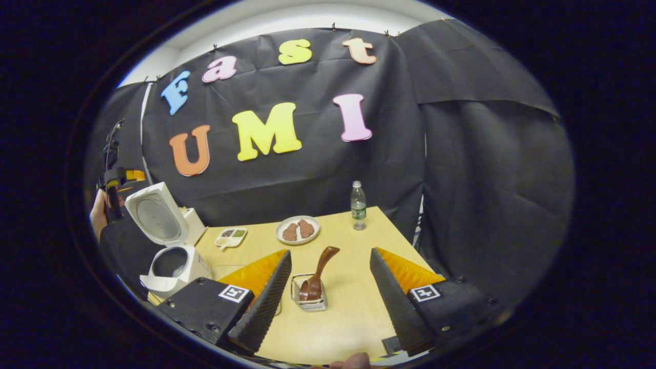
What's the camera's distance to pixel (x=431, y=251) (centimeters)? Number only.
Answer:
92.4
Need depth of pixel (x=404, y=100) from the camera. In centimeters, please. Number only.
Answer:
81.9
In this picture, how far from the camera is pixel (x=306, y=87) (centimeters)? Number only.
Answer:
77.6
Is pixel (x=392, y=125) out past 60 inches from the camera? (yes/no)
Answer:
no
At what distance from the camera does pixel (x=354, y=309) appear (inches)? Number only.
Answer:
12.3
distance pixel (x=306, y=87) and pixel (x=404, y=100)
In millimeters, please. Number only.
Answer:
600
